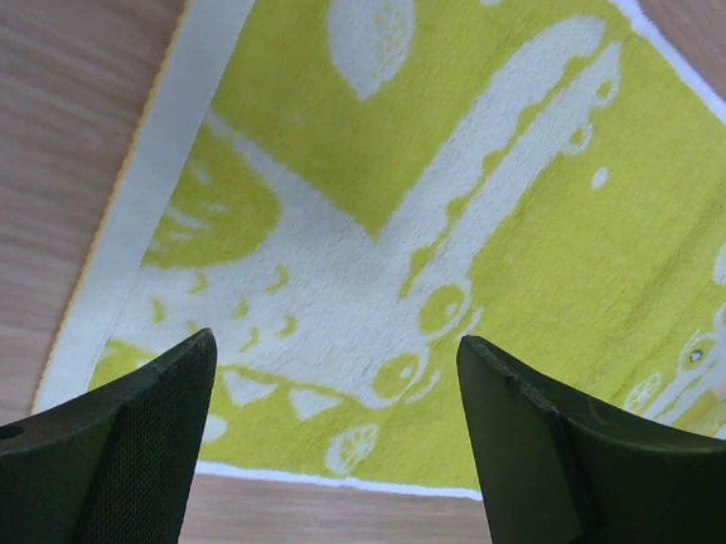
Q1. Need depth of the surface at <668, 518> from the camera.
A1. 57 millimeters

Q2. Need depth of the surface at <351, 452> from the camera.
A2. 245 millimeters

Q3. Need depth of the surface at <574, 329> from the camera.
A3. 265 millimeters

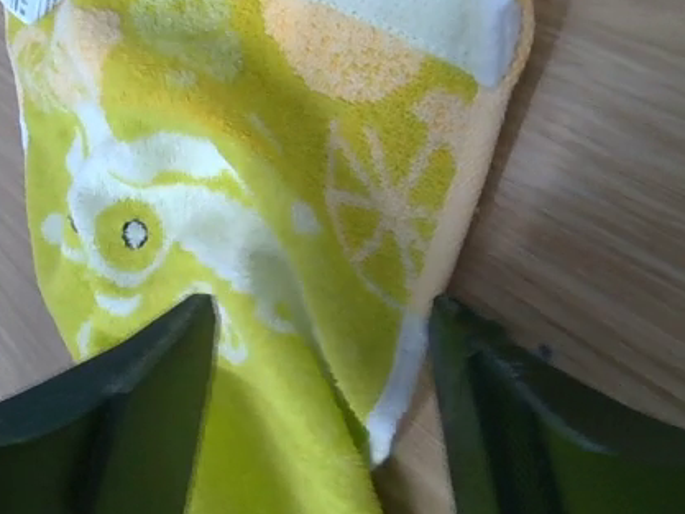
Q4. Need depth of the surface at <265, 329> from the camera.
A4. 162 millimeters

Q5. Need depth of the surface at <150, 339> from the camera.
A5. 110 millimeters

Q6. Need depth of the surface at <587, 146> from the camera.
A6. 119 millimeters

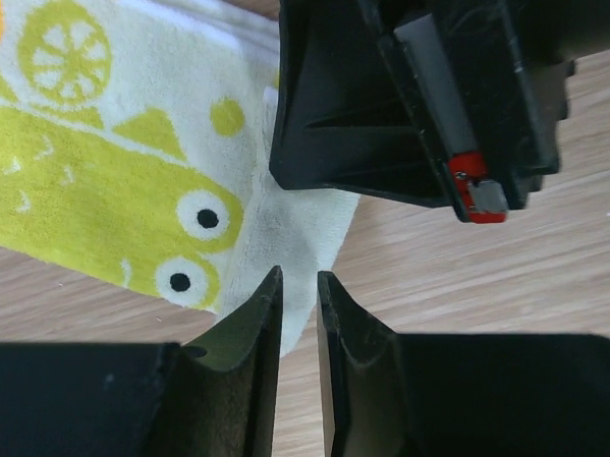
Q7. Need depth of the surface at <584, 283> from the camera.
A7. 184 millimeters

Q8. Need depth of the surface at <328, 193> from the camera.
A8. 173 millimeters

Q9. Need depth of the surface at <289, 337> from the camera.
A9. 203 millimeters

